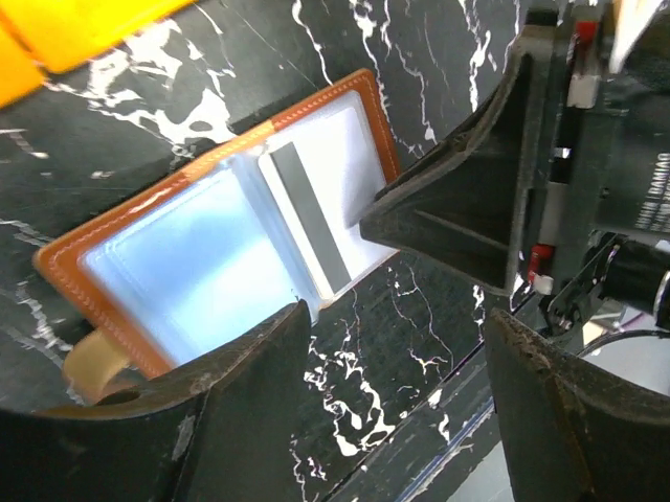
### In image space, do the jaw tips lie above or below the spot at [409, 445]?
above

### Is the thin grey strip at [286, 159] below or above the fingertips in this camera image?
above

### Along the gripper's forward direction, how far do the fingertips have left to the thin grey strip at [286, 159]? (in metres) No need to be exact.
0.08 metres

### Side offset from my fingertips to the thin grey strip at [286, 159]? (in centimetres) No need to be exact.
5 centimetres left

